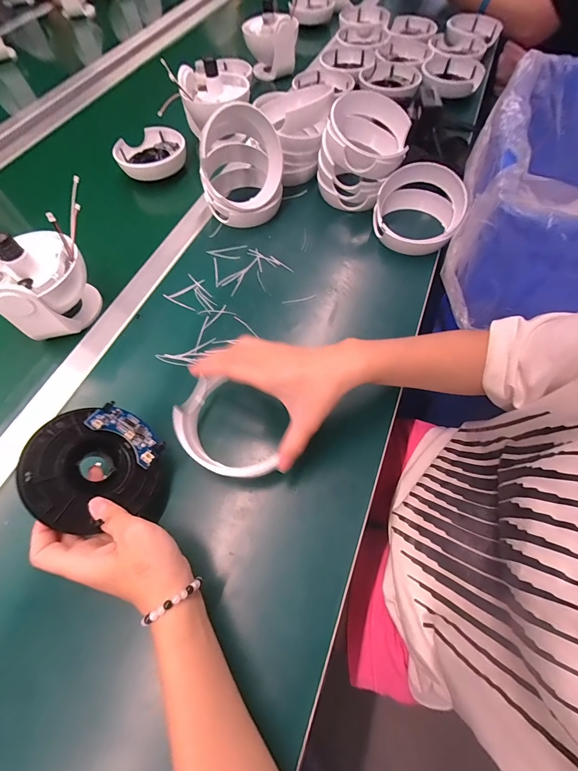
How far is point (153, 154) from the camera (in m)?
0.543
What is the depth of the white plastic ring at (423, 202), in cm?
45.8
